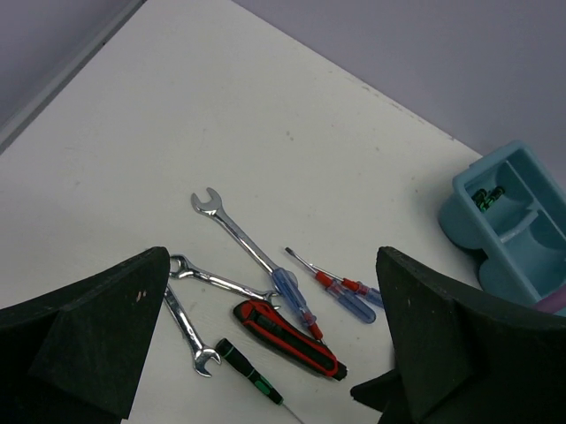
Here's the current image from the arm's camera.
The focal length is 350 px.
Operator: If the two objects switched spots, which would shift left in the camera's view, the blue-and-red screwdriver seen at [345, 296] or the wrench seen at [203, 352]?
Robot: the blue-and-red screwdriver
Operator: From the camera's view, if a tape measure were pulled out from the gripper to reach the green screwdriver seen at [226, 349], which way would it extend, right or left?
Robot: left
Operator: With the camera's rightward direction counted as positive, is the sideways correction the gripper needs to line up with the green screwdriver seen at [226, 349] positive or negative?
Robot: negative
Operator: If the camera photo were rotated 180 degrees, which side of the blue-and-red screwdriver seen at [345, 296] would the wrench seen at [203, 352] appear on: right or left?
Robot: right
